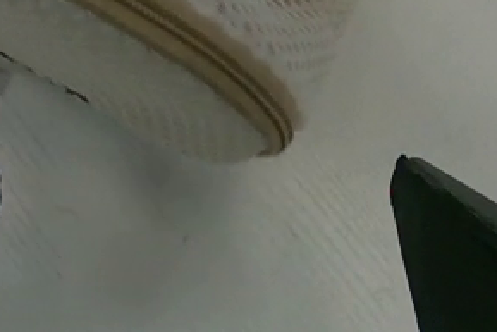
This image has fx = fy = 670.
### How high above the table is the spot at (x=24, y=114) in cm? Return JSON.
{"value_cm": 0.0}

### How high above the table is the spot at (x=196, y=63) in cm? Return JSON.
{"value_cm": 13.7}

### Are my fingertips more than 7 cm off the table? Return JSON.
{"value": true}

